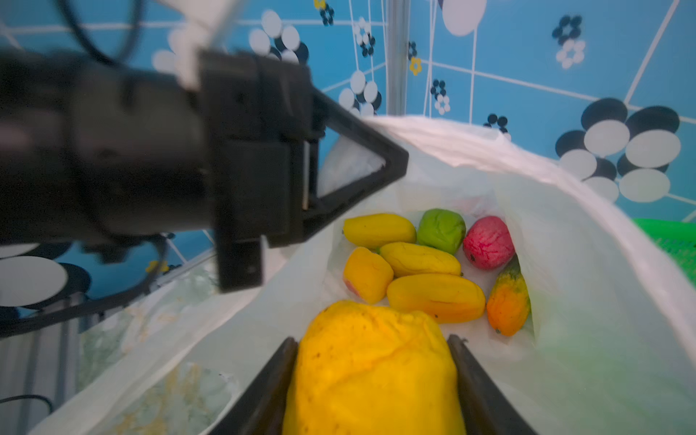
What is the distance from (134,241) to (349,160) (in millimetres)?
97

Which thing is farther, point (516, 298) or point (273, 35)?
point (273, 35)

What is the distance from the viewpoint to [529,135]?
0.49m

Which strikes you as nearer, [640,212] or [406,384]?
[406,384]

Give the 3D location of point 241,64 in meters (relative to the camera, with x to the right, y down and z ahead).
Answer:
(-0.034, -0.037, 0.065)

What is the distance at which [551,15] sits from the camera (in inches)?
15.41

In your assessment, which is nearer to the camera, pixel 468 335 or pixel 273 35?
pixel 468 335

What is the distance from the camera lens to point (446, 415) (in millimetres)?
71

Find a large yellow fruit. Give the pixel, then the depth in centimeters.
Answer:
(372, 361), 7.4 centimeters

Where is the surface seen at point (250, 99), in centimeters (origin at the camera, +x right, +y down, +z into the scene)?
(-3.2, -2.9, 6.7)

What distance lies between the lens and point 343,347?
3.02 inches

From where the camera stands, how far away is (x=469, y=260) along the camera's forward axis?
1.207 ft

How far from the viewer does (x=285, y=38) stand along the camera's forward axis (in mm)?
437

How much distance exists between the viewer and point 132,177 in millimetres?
76

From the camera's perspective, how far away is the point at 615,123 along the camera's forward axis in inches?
15.37

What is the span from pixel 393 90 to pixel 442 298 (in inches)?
20.89

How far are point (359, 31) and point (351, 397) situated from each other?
620 mm

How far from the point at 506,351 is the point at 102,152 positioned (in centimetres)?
37.6
